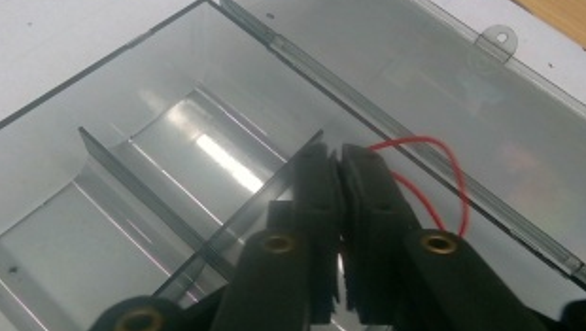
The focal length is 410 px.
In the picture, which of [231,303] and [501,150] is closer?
[231,303]

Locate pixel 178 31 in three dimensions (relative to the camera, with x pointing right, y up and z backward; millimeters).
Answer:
(-41, 48, -149)

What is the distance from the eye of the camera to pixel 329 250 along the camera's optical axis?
80 millimetres

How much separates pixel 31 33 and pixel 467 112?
0.678ft

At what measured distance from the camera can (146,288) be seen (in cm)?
14.2

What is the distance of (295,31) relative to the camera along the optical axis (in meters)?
0.207

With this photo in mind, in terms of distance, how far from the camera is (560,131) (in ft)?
0.672

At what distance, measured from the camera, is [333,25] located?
0.214m

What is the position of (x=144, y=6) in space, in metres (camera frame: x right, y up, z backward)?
(-0.072, 0.078, -0.202)

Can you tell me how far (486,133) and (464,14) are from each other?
82 mm

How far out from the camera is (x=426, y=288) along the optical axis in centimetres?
6.1

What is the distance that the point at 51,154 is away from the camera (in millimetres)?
138

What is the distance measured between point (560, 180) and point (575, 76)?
7.5 cm

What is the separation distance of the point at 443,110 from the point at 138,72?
139 millimetres

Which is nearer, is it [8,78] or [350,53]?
[8,78]

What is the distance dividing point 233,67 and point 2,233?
0.102 meters

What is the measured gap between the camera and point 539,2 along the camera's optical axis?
0.283 metres

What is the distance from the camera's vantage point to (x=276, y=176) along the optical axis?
0.478 ft

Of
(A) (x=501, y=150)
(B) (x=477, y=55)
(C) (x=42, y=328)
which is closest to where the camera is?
(C) (x=42, y=328)

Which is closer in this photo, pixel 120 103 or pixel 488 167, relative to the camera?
pixel 120 103

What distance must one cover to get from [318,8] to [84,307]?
0.173 m

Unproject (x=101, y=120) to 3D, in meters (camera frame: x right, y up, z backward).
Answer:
(-0.067, 0.016, -0.145)

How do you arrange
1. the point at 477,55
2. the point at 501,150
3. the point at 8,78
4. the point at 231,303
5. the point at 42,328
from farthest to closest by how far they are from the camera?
the point at 477,55
the point at 501,150
the point at 8,78
the point at 42,328
the point at 231,303
